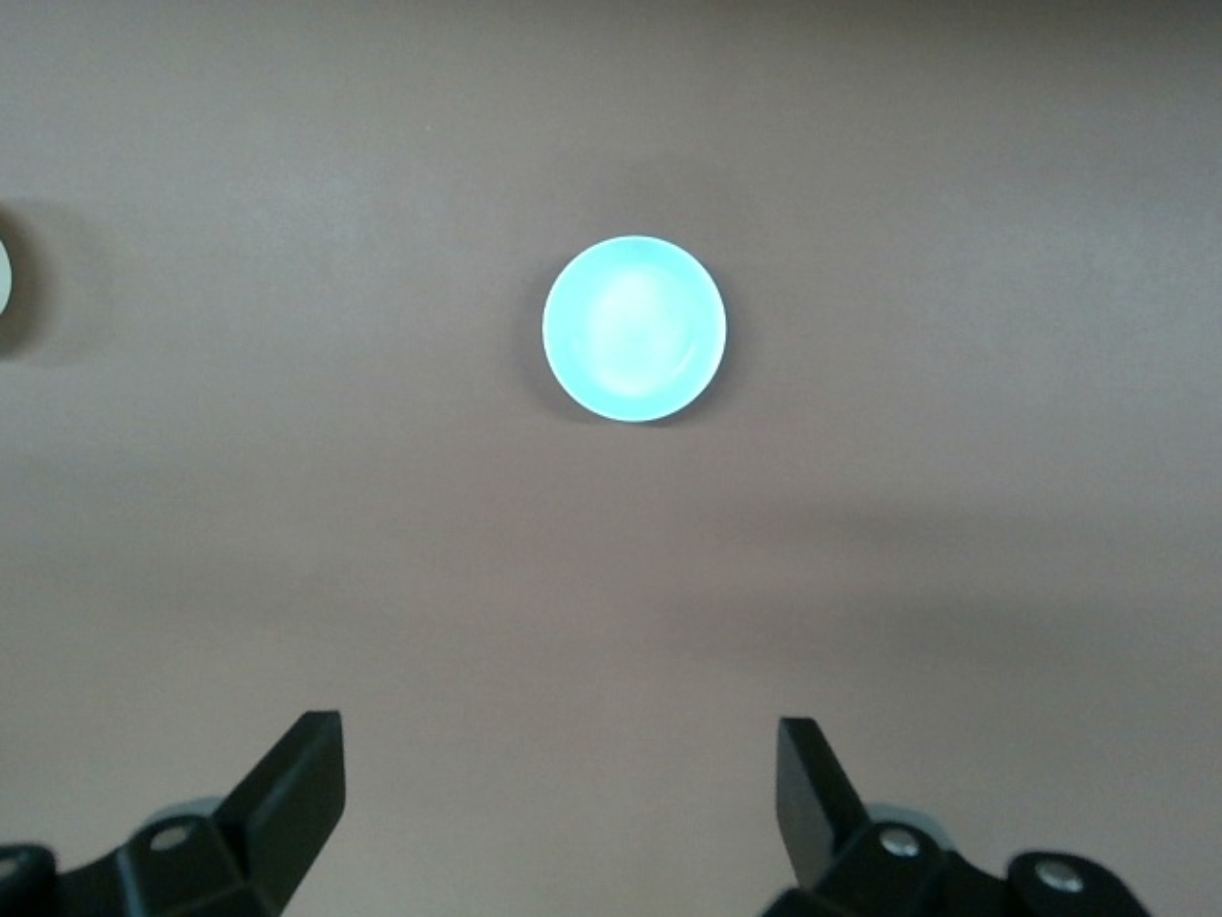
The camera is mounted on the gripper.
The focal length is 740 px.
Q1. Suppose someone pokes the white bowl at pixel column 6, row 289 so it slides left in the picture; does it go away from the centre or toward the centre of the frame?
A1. away from the centre

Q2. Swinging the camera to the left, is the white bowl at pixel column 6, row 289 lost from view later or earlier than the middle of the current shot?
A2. later

